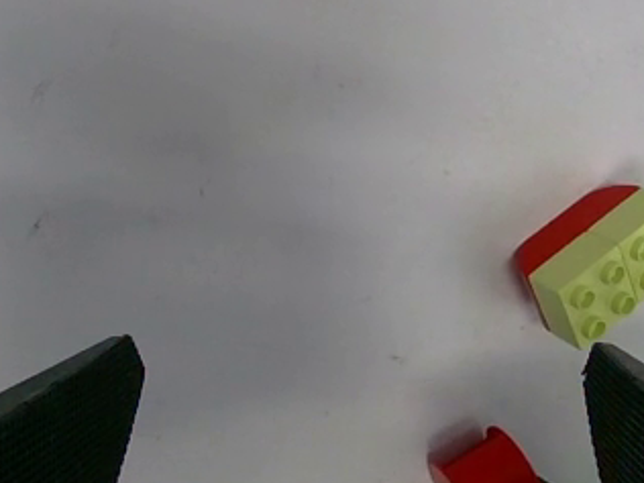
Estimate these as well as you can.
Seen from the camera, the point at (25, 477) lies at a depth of 10.8 cm.
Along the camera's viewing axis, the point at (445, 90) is 28.6 cm out.
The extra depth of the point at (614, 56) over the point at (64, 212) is 6.6 cm.
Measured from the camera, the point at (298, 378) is 29.8 cm away.
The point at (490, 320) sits 32.7 cm from the camera.
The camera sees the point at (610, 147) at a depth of 32.6 cm.
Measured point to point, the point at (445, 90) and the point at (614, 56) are 8.0 cm apart.
